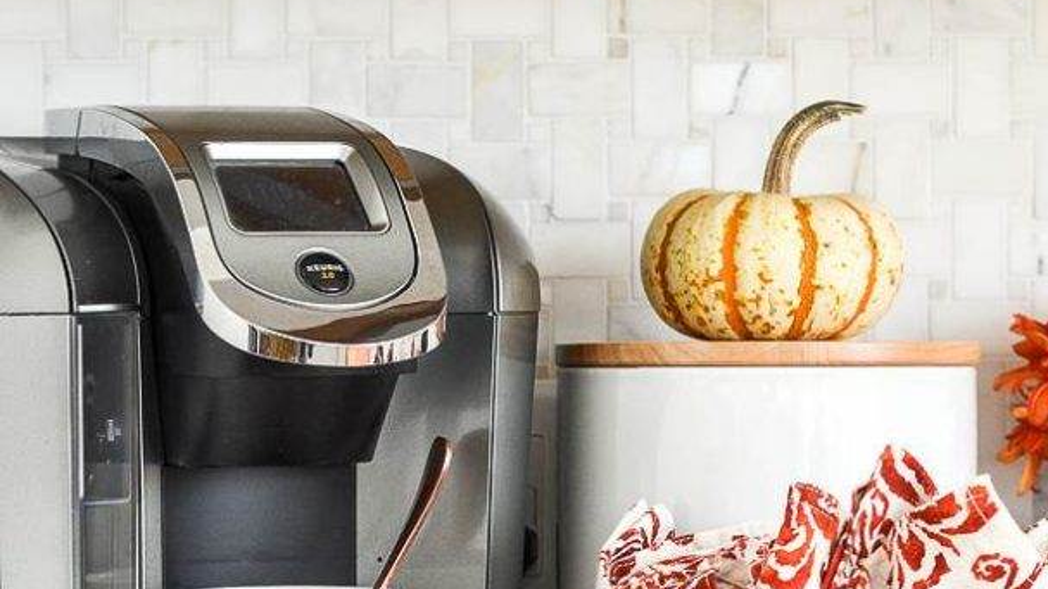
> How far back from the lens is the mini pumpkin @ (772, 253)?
Around 137.7cm
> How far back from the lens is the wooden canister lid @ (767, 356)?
Around 137.6cm
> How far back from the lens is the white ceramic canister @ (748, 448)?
Around 138.5cm
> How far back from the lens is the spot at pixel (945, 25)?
Around 153.6cm
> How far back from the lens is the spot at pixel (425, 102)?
Around 152.5cm
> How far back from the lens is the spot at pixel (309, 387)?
Around 131.5cm
